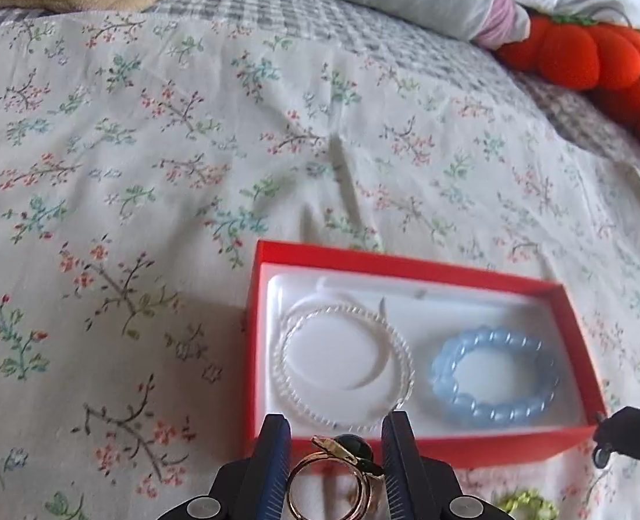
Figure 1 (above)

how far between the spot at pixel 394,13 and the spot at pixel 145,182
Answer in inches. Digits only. 22.4
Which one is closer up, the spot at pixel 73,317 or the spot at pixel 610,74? spot at pixel 73,317
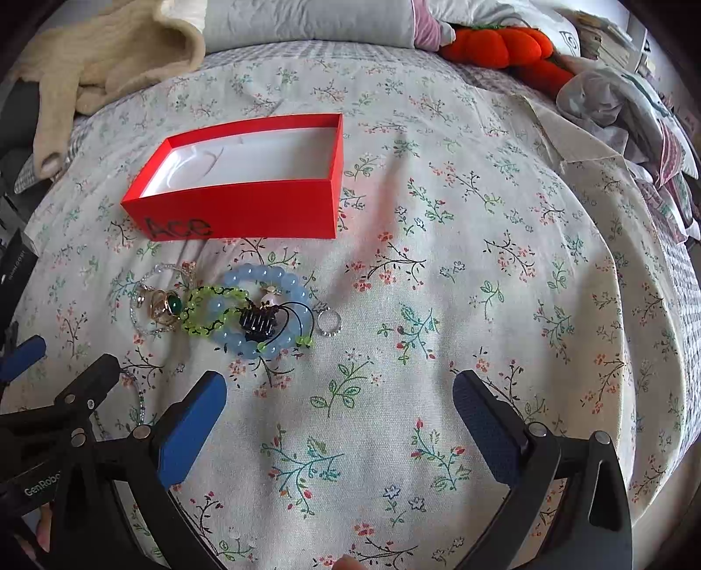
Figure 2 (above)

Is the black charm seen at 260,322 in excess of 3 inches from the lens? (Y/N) Y
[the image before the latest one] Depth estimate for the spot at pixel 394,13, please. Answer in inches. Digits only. 25.1
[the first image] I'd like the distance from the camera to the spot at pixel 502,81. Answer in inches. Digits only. 22.5
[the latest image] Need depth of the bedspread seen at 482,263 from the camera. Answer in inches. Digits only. 7.7
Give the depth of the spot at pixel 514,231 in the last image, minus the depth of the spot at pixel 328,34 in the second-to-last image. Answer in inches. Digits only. -9.4
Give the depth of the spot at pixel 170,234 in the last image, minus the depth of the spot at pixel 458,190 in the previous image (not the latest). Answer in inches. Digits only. -7.6
